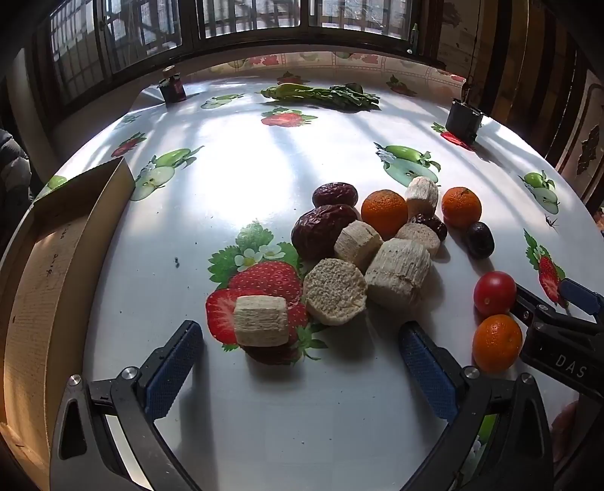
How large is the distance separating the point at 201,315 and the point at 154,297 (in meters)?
0.04

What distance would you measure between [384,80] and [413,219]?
51.2 centimetres

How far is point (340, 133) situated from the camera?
0.795 feet

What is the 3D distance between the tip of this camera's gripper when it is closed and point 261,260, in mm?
40

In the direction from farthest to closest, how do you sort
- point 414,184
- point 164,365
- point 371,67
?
1. point 371,67
2. point 414,184
3. point 164,365

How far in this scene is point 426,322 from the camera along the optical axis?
11.3cm

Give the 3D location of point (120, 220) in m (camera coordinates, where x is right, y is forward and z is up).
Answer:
(-0.166, 0.165, 0.031)

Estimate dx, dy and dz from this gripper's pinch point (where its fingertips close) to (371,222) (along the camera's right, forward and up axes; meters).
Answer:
(0.043, 0.007, 0.054)

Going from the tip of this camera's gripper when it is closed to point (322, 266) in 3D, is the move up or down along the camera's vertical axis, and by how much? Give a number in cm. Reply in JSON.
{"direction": "up", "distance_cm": 2.9}

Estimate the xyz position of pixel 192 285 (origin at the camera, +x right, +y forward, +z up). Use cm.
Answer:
(-6.5, 12.8, -1.9)

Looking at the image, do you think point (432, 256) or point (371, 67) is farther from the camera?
point (371, 67)

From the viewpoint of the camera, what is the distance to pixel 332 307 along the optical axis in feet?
0.33

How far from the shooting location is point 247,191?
177 mm

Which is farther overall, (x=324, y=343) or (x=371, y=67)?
(x=371, y=67)

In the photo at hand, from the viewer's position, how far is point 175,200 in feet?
0.57

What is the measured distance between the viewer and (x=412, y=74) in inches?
15.82

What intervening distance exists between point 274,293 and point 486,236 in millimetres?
151

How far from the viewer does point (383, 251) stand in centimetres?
11.1

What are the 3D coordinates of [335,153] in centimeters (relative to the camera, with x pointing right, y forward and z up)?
(3.4, 21.2, 9.9)

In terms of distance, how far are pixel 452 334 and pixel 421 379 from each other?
0.152 ft

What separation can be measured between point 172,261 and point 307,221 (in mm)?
93

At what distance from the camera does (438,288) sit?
4.95 inches

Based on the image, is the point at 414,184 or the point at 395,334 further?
the point at 414,184

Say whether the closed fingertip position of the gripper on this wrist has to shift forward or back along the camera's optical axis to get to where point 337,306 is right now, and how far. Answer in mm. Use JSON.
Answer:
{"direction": "back", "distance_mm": 29}

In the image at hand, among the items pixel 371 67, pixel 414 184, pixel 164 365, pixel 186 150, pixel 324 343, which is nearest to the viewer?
pixel 164 365

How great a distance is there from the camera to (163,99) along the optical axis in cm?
42.5

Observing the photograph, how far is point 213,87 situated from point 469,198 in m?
0.59
